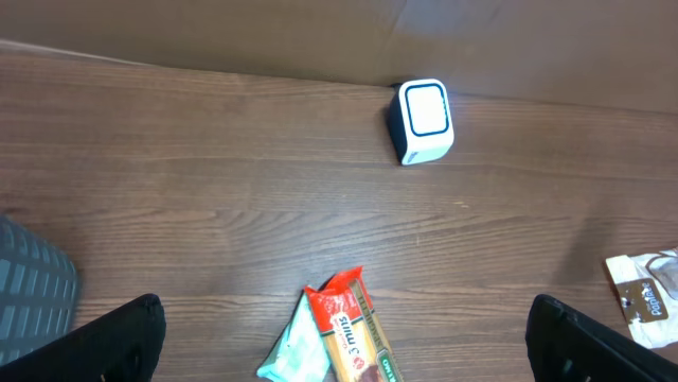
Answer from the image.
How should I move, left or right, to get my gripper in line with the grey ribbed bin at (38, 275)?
My answer: left.
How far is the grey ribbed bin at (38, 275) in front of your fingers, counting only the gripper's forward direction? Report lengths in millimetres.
200 mm more.
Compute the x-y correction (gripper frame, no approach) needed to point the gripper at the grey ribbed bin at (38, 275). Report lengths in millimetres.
The alignment correction needed for the grey ribbed bin at (38, 275) in the gripper's own frame is 305 mm to the left and 154 mm down.
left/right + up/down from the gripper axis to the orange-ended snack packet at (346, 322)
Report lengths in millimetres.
It's 8 mm to the right and 298 mm down in the gripper's frame.
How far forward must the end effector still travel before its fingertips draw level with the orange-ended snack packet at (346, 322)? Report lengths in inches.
About 10.9 in, forward only.
